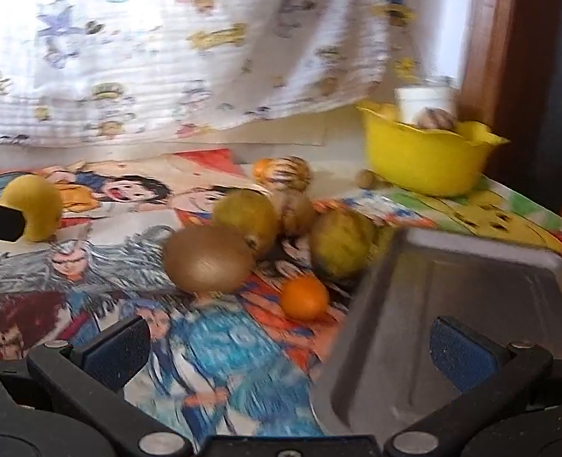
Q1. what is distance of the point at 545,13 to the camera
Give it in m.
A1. 0.623 metres.

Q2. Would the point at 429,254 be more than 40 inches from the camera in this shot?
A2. No.

